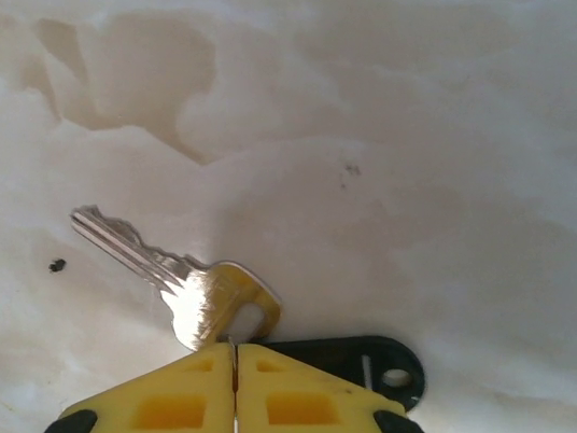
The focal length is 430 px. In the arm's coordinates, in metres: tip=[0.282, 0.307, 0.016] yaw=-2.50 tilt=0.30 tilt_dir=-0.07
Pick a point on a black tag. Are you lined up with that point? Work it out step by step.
Black tag: pixel (365, 361)
Where the gripper would land: (244, 345)
Offset right in the picture ≈ 0.028 m
Offset up in the picture ≈ 0.000 m
Picture right, in the arm's axes = (cos(yaw), sin(yaw)) = (cos(-2.50), sin(-2.50)) = (-0.801, -0.598)
Picture up, in the arm's axes = (-sin(yaw), cos(yaw)) = (0.598, -0.801)
Move = offset right × picture right + offset up × picture up = 0.028 × (-0.801, -0.598) + 0.000 × (0.598, -0.801) = (-0.022, -0.017) m
Goal = tip + move = (0.282, 0.307) + (-0.022, -0.017) = (0.260, 0.290) m
Length of the move = √((-0.022)² + (-0.017)²) = 0.028 m
Lined up (within 0.02 m)? 0.028 ≥ 0.02, so no
